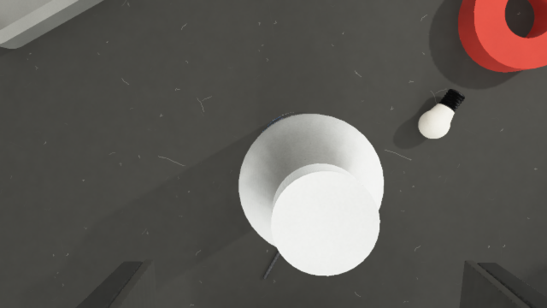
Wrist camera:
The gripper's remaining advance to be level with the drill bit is 14.9 cm.
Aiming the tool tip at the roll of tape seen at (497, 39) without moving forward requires 13.1 cm right and 8.3 cm up.
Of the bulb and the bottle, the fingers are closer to the bottle.
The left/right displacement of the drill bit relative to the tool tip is 1.0 cm left.
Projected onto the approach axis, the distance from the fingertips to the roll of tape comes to 13.6 cm.
